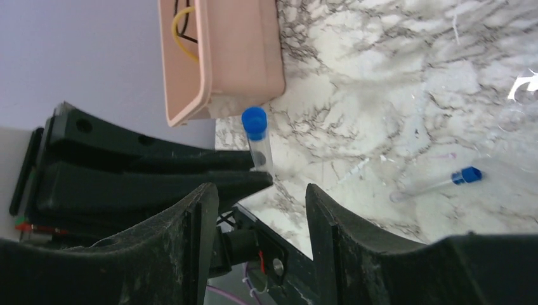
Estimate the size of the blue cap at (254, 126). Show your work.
True span ≈ 1.8 cm
Edges: (254, 107), (254, 140)
Span in pixels = 140 − 107 = 33 px
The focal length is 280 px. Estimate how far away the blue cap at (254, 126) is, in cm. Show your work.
Distance from the camera = focal length × true span ÷ span in pixels = 280 × 1.8 ÷ 33 = 15.3 cm
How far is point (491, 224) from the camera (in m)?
0.22
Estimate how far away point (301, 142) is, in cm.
41.6
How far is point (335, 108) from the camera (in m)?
0.35
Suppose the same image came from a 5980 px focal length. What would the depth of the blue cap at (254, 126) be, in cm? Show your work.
Distance from the camera = focal length × true span ÷ span in pixels = 5980 × 1.8 ÷ 33 = 326.2 cm
